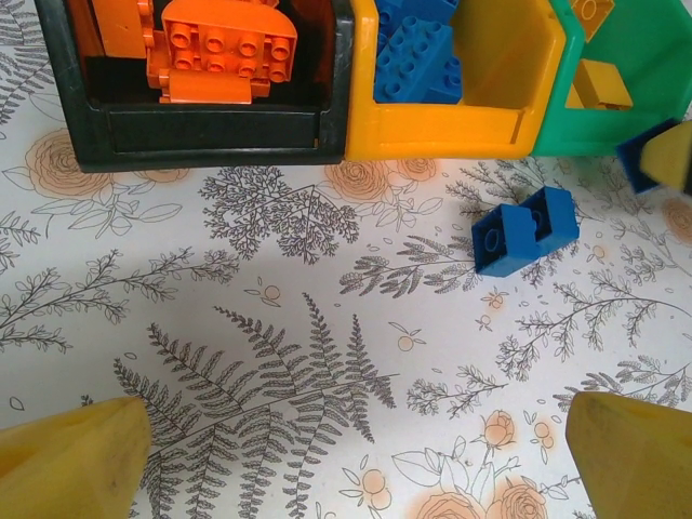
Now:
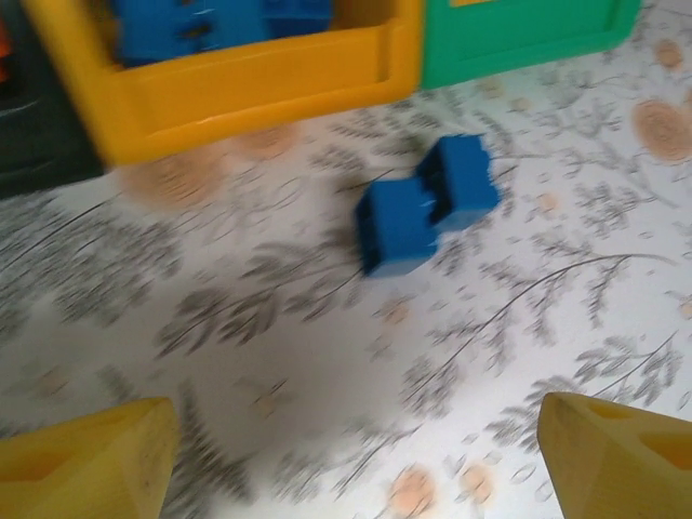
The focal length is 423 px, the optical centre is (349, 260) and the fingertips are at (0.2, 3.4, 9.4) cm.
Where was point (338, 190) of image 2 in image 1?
[463, 212]
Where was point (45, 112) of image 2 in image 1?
[331, 118]
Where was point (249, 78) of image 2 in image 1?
[439, 123]
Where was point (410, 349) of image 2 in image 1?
[504, 329]
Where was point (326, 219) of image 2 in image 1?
[454, 229]
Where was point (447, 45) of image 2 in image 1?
[555, 130]
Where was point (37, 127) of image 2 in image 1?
[322, 125]
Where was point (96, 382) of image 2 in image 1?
[300, 299]
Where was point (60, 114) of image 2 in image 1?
[338, 120]
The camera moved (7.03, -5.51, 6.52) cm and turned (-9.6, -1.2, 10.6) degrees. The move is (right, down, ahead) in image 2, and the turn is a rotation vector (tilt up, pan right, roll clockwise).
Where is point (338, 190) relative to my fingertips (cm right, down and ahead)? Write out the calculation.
Same point in image 1: (463, 212)
Lens distortion: small
With the camera's turn undone = (463, 212) rotated by (9.6, 1.2, -10.6) degrees = (459, 116)
Parallax in x = 459 − 338 = 121 px
Pixels from centre = 459 − 349 = 110 px
Depth = (focal length × move right − pixels from centre × move ahead) / parallax = (423 × 7.03 − 110 × 6.52) / 121 = (2973.69 − 717.2) / 121 = 2256.49 / 121 = 18.6 cm
Right of the camera = (x − centre x) × depth / focal length = (338 − 349) × 18.6 / 423 = -0.5 cm
Down from the camera = (y − centre y) × depth / focal length = (190 − 260) × 18.6 / 423 = -3.1 cm
From the fingertips = (right, down, depth) − fingertips = (-0.5, -3.1, 18.6) − (0.2, 3.4, 9.4) = (-0.7, -6.5, 9.2) cm
Is that point where the fingertips would close? no
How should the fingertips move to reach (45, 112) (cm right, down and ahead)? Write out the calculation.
Same point in image 1: (331, 118)
Lens distortion: small
With the camera's turn undone = (331, 118) rotated by (9.6, 1.2, -10.6) degrees = (304, 40)
Parallax in x = 304 − 45 = 259 px
Pixels from centre = 304 − 349 = -45 px
Depth = (focal length × move right − pixels from centre × move ahead) / parallax = (423 × 7.03 − (-45) × 6.52) / 259 = (2973.69 − (-293.4)) / 259 = 3267.09 / 259 = 12.6 cm
Right of the camera ≈ -9.2 cm
Down from the camera ≈ -4.5 cm
From the fingertips = (right, down, depth) − fingertips = (-9.2, -4.5, 12.6) − (0.2, 3.4, 9.4) = (-9.4, -7.9, 3.2) cm
Is that point where the fingertips would close? no
